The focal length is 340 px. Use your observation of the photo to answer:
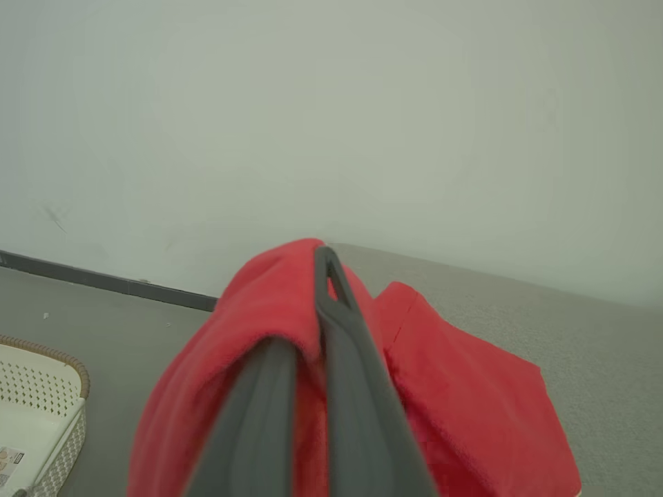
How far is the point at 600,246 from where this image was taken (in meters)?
0.64

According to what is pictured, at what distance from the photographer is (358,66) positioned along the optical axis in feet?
1.61

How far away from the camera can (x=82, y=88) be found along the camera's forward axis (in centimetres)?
51.0

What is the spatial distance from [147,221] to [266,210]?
243 mm

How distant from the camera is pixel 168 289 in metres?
0.74

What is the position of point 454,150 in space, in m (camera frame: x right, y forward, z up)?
(0.189, 0.556, 0.152)

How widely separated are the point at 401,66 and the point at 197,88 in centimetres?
30.5

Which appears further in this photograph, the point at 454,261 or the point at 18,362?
the point at 454,261

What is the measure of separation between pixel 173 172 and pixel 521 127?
563mm

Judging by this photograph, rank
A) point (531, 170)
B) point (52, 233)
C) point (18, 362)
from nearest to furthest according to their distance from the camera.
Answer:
point (18, 362), point (531, 170), point (52, 233)

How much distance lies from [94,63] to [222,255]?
1.278 ft

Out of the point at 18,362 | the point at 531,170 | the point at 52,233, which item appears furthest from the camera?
the point at 52,233

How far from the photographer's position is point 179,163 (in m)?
0.58

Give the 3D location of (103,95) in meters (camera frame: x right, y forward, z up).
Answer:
(-0.370, 0.516, 0.250)

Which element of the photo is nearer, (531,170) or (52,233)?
(531,170)

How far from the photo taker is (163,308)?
749 millimetres

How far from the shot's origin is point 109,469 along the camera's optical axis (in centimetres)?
47.4

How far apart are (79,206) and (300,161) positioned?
0.45 metres

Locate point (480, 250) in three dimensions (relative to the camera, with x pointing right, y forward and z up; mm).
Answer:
(269, 657, -4)

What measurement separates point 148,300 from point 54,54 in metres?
0.51

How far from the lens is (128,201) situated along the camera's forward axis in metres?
0.62

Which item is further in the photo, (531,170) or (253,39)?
(531,170)

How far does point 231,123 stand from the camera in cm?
54.1
